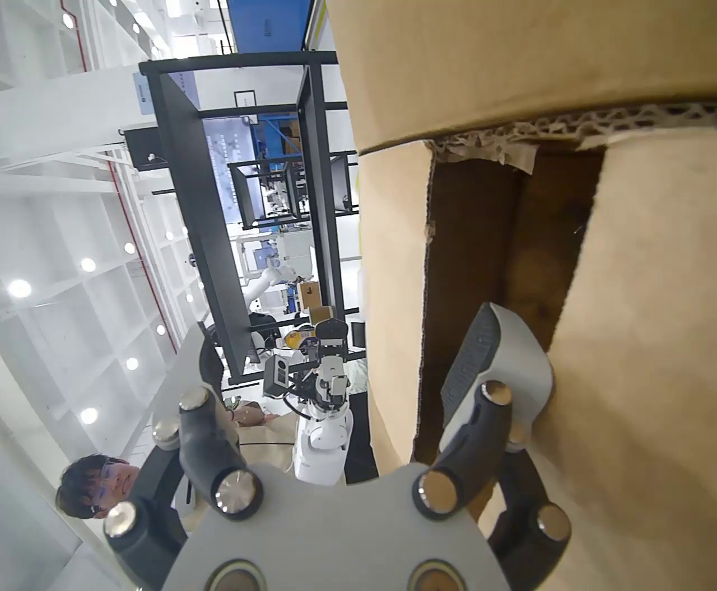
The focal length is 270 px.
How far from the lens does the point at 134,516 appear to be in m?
0.06

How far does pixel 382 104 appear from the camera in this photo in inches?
5.24

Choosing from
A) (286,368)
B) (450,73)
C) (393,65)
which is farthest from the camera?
(286,368)

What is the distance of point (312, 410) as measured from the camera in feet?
1.62

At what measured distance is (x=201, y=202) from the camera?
661 mm

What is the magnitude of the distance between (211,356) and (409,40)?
140 mm

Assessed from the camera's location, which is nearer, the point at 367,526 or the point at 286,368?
the point at 367,526

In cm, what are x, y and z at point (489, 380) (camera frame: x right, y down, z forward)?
(3.8, 2.5, 7.9)

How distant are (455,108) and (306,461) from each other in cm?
60.9

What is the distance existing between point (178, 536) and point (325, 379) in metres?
0.38

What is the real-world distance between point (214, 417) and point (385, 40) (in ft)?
0.52

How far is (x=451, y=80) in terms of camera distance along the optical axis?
0.08 metres

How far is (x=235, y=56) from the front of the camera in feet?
1.57

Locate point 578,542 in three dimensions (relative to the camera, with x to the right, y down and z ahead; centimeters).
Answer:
(6.4, 7.1, 7.2)

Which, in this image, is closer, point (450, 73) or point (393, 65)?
point (450, 73)

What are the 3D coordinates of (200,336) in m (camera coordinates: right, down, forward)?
(-0.061, 0.016, 0.104)

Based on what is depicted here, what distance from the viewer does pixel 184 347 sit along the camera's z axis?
98 mm

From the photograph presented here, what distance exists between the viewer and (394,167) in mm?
142

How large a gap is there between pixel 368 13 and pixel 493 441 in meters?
0.18

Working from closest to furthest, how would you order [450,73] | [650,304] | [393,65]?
1. [650,304]
2. [450,73]
3. [393,65]

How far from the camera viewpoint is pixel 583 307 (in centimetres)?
6.5

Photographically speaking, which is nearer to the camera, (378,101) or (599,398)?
(599,398)

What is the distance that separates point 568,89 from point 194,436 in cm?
12.0
